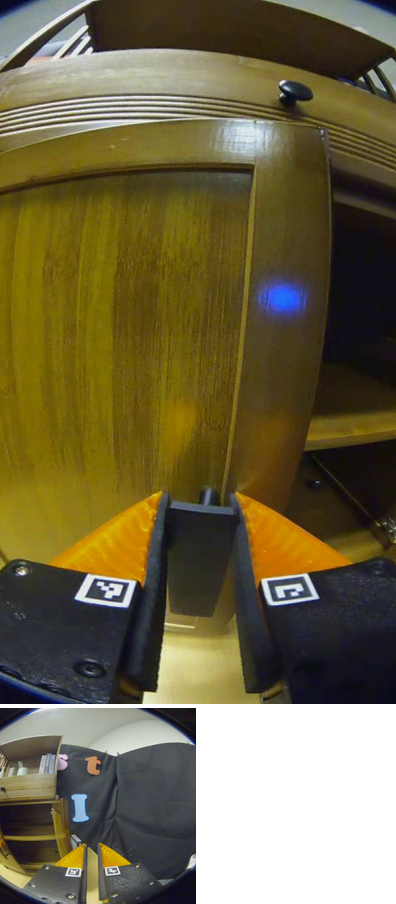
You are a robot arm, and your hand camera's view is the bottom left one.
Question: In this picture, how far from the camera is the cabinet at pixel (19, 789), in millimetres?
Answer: 276 mm

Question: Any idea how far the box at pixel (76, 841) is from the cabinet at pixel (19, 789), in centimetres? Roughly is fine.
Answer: 52 cm

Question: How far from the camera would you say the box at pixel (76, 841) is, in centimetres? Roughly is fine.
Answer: 57 cm

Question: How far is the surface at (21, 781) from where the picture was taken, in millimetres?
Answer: 279 mm

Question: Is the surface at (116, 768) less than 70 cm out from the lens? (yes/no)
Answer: No

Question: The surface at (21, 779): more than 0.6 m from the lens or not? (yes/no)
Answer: No

